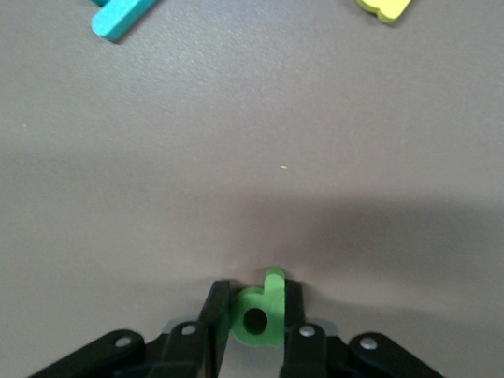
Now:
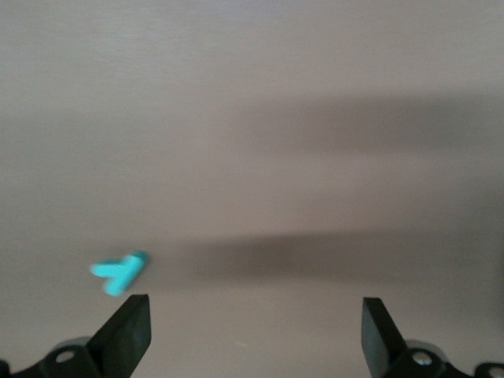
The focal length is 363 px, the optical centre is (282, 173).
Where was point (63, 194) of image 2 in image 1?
out of view
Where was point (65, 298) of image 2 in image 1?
[23, 46]
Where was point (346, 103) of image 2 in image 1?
out of view
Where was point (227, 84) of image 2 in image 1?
out of view
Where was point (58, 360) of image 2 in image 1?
on the gripper
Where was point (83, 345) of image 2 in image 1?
on the gripper
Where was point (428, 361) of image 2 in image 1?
on the gripper
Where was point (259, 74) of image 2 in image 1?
out of view
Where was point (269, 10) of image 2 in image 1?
out of view
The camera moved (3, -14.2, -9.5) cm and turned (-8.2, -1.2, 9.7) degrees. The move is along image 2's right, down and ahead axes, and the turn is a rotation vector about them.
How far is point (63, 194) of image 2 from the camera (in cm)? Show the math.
Match in image 1: out of view, so can't triangulate
Depth by eye ≈ 22.4 cm
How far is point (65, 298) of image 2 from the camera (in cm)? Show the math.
Match in image 1: (23, 46)
Lens distortion: small
With the camera's turn undone = (23, 46) rotated by (8.2, 1.2, -9.7) degrees = (-2, 35)
Shift in y = 35 − 298 = -263 px
Pixels from centre = 35 − 173 = -138 px
Depth = (focal length × move down − pixels from centre × move ahead) / shift = (363 × (-14.2) − (-138) × (-9.5)) / (-263) = (-5154.6 − 1311) / (-263) = -6465.6 / (-263) = 24.6 cm
